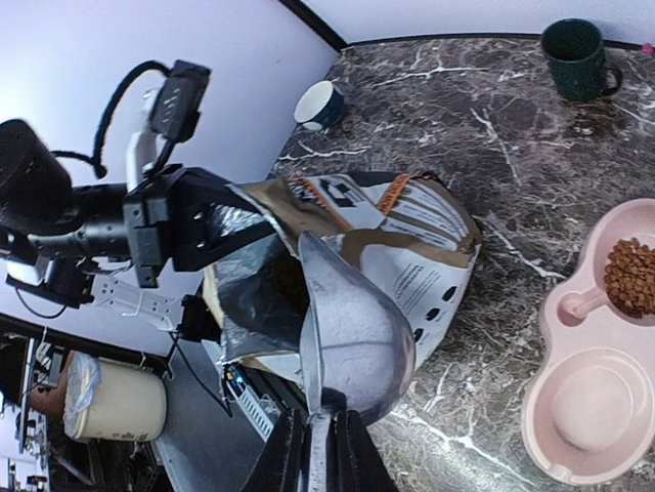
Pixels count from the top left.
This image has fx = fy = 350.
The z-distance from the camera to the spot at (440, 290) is 28.5 cm.
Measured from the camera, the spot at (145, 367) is 84.9 cm away.
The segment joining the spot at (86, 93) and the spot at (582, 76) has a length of 85.5 cm.
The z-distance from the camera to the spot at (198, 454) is 67.0 cm.
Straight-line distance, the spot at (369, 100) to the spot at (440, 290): 51.4 cm.
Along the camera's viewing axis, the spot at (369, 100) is 67.4 cm out.
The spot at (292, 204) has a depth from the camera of 24.3 cm.
